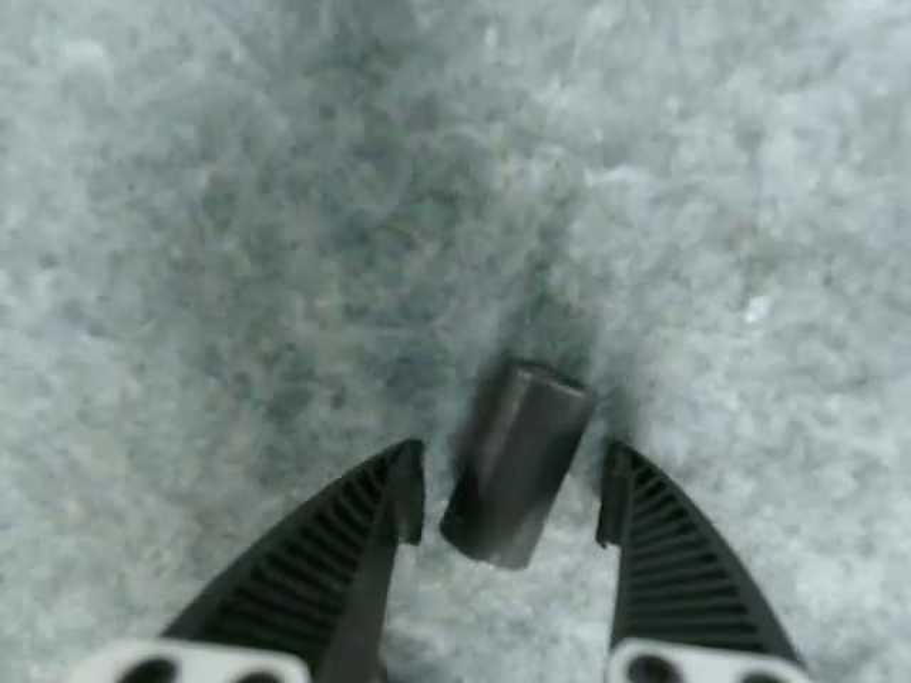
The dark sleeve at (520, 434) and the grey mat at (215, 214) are 3.0in apart.
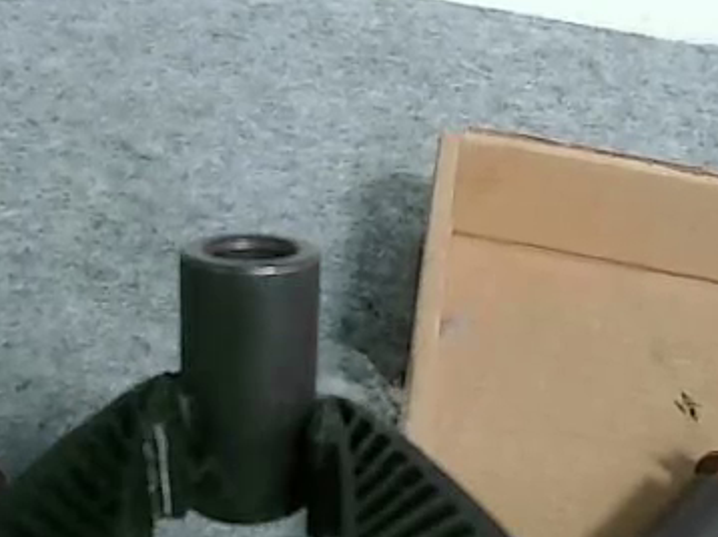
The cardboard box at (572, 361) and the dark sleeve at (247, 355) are 7.1in apart.
